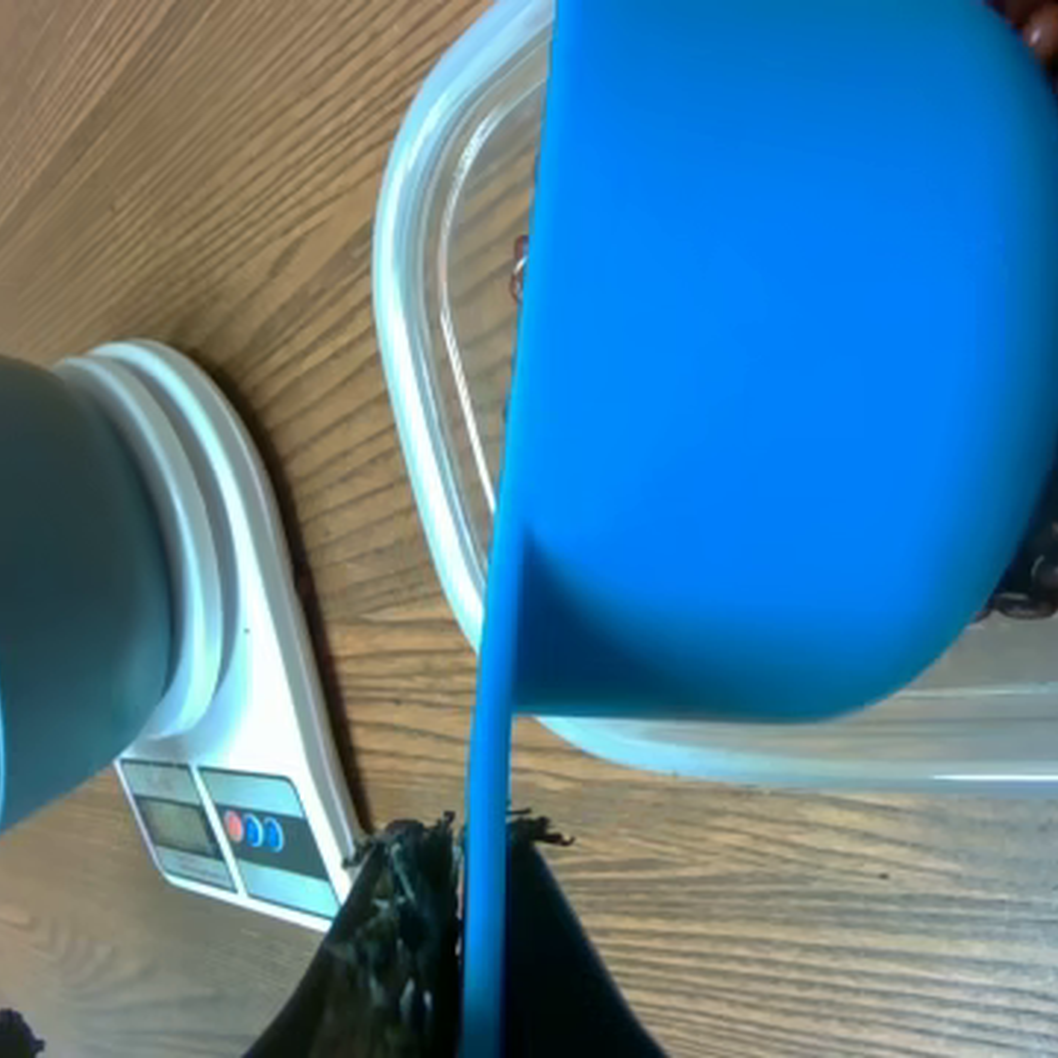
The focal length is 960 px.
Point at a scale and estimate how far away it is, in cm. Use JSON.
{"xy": [230, 768], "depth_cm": 34.5}
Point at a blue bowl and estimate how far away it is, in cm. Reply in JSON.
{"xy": [1, 562], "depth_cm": 25.1}
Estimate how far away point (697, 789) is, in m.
0.228
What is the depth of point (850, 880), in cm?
20.4
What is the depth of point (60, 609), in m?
0.264
